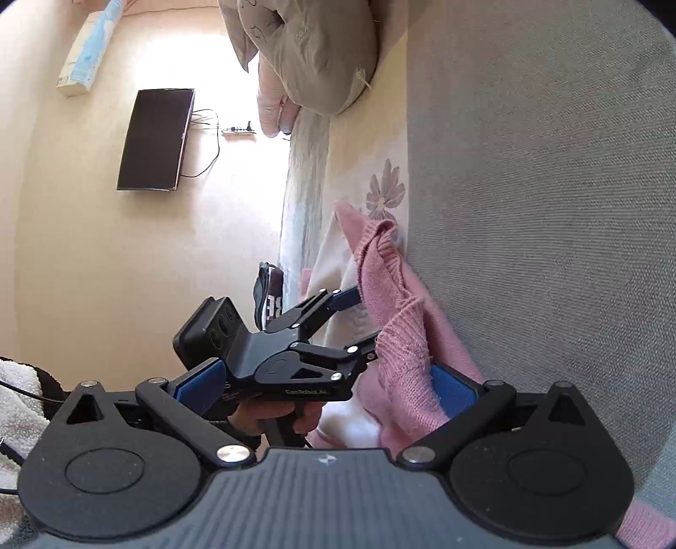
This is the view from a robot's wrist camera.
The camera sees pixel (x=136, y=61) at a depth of 126.6 centimetres.
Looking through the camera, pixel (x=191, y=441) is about 5.9 centimetres away.
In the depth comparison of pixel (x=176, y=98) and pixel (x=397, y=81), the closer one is pixel (x=397, y=81).
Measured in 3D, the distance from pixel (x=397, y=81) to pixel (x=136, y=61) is 200.9 centimetres.
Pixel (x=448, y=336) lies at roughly 17.2 centimetres from the camera.
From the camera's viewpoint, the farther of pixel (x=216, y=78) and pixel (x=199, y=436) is pixel (x=216, y=78).
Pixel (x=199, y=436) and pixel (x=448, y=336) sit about 14.9 centimetres from each other.
